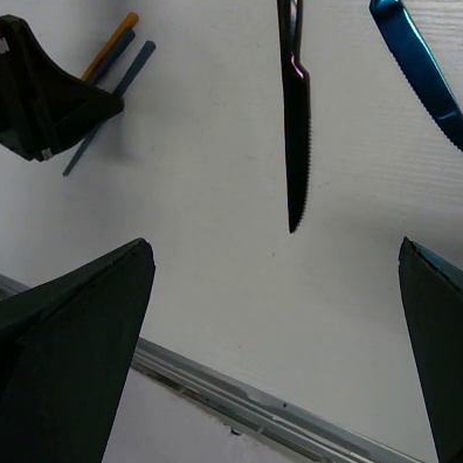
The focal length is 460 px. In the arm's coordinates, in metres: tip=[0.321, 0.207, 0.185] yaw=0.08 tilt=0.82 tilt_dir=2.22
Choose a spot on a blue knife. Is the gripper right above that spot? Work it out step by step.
Blue knife: pixel (402, 36)
Where the gripper would land: (417, 174)
Error right in the picture ≈ -0.014 m
Error up in the picture ≈ 0.084 m
Picture right, in the arm's axes = (cos(yaw), sin(yaw)) = (cos(0.08), sin(0.08)) = (0.997, 0.080)
Picture up, in the arm's axes = (-sin(yaw), cos(yaw)) = (-0.080, 0.997)
Move = error right * picture right + error up * picture up = -0.014 * (0.997, 0.080) + 0.084 * (-0.080, 0.997) = (-0.021, 0.083) m
Goal = tip + move = (0.321, 0.207) + (-0.021, 0.083) = (0.300, 0.290) m
Distance to move = sqrt((-0.021)^2 + 0.083^2) = 0.086 m
Lined up (within 0.02 m)? 0.086 >= 0.02, so no
